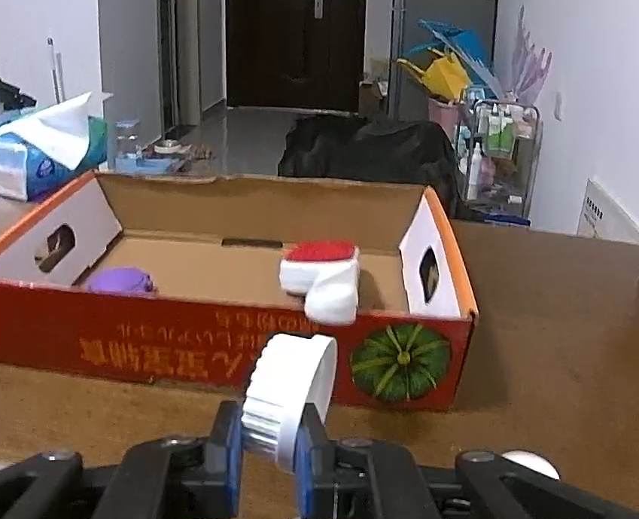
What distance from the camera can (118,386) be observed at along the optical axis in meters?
0.341

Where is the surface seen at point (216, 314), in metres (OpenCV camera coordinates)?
(-0.058, 0.031, 0.312)

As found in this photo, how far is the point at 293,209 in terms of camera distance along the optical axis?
52.4 cm

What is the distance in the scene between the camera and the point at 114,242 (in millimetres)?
529

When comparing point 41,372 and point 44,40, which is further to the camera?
point 44,40

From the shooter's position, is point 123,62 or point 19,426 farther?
point 123,62

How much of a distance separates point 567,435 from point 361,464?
278 millimetres

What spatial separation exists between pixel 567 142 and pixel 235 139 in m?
2.618

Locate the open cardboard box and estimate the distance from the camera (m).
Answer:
(221, 343), 0.323 m

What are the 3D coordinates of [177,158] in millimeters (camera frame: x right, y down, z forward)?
(-786, -568, 3032)

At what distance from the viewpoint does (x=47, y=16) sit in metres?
2.431

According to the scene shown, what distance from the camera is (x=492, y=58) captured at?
2761 mm

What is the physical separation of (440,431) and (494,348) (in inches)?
4.27

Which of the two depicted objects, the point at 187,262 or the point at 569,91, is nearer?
the point at 187,262

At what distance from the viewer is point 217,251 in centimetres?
52.5

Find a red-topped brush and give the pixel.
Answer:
(319, 279)

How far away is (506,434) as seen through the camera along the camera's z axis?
323 mm

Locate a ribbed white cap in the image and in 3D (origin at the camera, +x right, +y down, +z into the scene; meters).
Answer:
[289,389], at (-0.007, 0.031, 0.132)

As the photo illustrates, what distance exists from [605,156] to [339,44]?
3556mm

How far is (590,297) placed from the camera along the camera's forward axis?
19.14 inches
